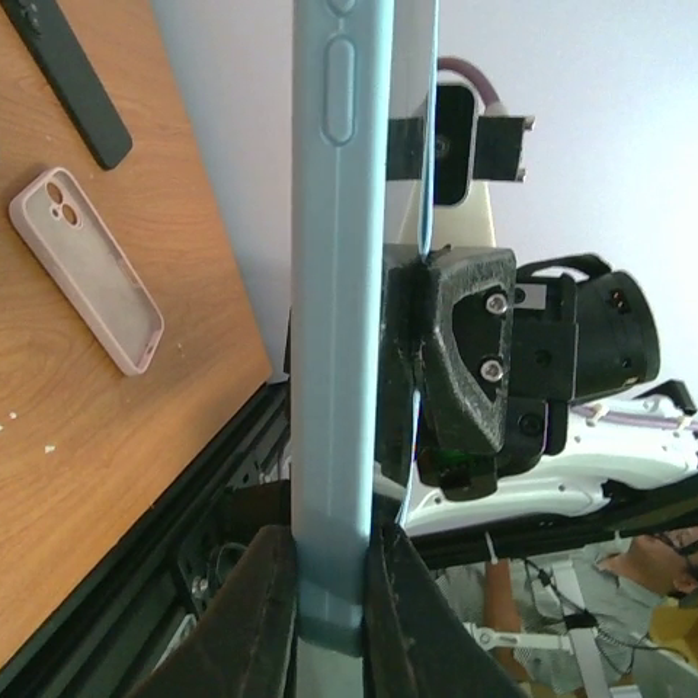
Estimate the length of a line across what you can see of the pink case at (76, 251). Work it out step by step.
True span ≈ 15.5 cm
Edge pixels: (31, 183), (150, 361)
Span in pixels = √((150 - 31)² + (361 - 183)²) = 214 px
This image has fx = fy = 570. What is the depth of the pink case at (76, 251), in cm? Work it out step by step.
Depth = focal length × true span / span in pixels = 570 × 15.5 / 214 = 41.3 cm
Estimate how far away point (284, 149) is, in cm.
72.9
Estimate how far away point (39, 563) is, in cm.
30.9
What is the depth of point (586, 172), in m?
0.67
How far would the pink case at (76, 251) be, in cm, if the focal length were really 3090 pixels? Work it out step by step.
Depth = focal length × true span / span in pixels = 3090 × 15.5 / 214 = 223.8 cm
